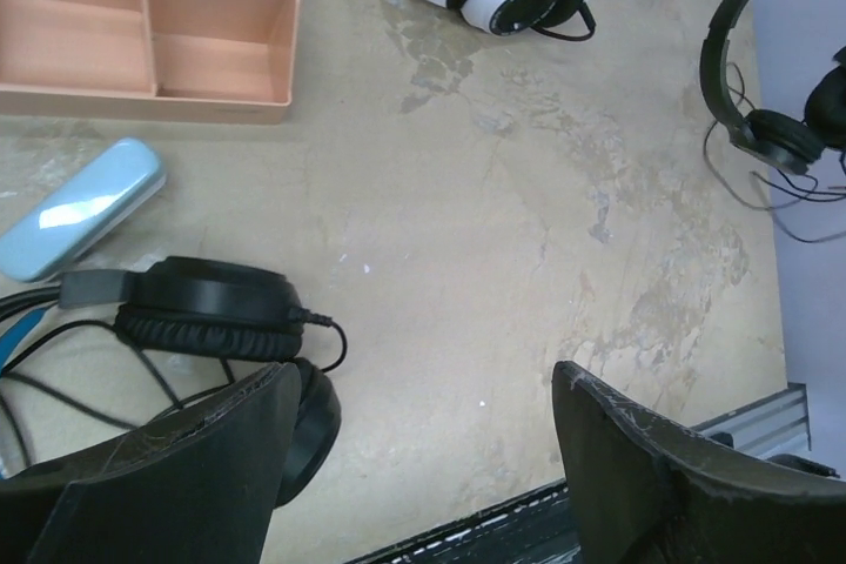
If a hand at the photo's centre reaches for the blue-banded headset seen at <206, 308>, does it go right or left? Left
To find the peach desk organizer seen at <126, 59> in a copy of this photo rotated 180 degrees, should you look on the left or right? Right
